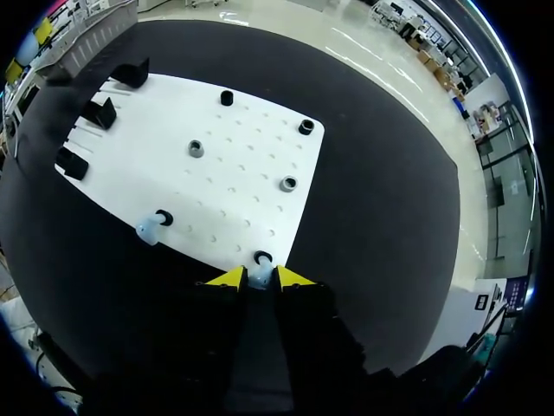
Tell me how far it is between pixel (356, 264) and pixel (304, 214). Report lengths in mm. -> Best guess: 75 mm.
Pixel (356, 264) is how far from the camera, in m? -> Close to 0.156 m.
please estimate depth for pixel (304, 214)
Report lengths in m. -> Approximately 0.155 m.
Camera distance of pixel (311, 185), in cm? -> The depth is 16.2 cm.
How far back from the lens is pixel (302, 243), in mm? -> Looks like 150 mm.
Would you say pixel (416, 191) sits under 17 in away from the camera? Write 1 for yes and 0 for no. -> 1
